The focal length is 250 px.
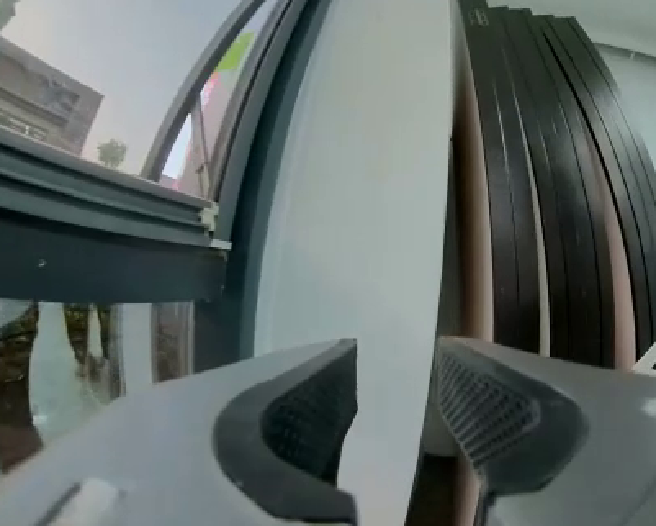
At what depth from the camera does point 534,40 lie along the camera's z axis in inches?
11.27

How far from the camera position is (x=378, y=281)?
0.30 meters

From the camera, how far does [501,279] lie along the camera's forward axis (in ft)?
0.85

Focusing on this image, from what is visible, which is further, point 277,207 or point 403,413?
point 277,207

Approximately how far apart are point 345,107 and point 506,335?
391mm

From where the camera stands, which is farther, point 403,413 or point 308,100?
point 308,100

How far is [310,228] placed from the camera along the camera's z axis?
0.35 m

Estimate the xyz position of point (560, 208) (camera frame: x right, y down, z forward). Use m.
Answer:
(0.381, -0.079, 0.289)

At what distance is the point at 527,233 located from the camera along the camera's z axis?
0.24 metres

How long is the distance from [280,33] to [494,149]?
392 millimetres

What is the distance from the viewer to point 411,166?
28.3cm

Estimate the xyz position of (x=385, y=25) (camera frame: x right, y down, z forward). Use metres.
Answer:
(0.076, -0.403, 0.300)

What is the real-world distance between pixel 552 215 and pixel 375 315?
336 mm

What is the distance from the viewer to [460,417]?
0.255 ft

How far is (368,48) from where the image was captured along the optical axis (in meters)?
0.31

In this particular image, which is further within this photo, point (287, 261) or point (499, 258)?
point (287, 261)

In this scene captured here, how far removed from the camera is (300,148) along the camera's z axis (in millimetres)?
366

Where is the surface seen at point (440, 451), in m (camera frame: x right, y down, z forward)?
(0.152, 0.295, 0.312)

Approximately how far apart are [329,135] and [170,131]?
0.22 m

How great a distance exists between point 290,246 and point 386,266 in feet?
0.48

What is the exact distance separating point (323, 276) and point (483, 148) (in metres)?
0.28
